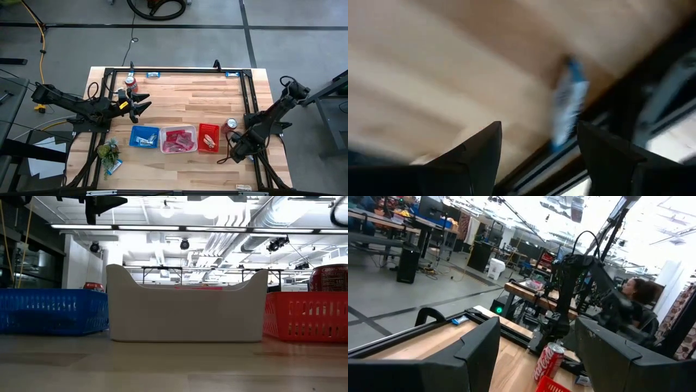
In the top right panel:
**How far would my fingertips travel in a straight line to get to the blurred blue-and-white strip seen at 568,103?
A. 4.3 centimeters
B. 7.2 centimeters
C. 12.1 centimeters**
A

